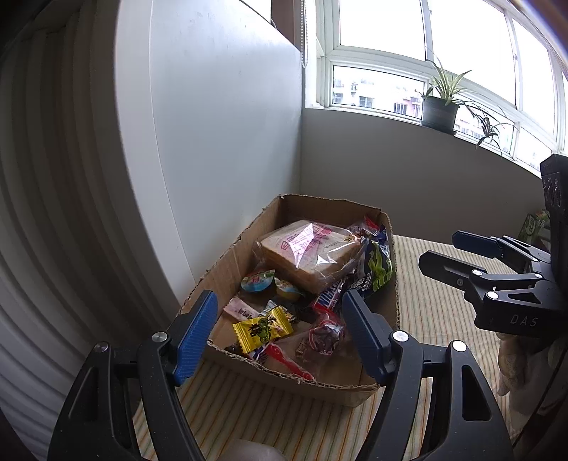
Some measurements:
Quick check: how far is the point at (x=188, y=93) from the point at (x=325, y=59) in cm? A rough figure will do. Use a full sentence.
From the point at (x=188, y=93) to the point at (x=325, y=59) it is 135 cm.

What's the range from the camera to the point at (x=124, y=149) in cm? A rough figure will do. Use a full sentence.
Looking through the camera, the point at (x=124, y=149) is about 11 cm away.

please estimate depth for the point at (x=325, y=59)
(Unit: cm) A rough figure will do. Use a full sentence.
In camera coordinates, the point at (x=325, y=59) has a depth of 102 cm.

